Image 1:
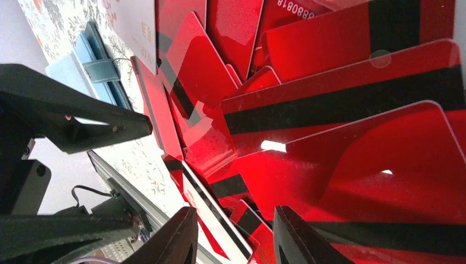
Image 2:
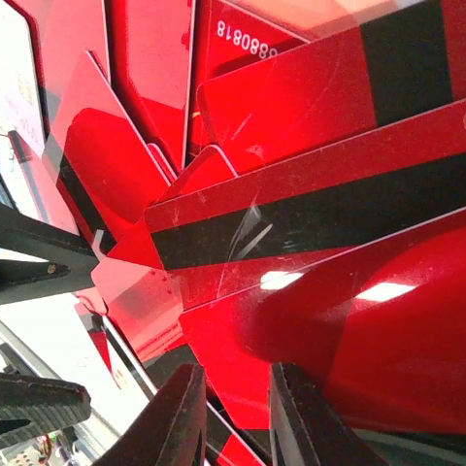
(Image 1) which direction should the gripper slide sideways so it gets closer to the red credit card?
right
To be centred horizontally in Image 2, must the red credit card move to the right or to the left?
left
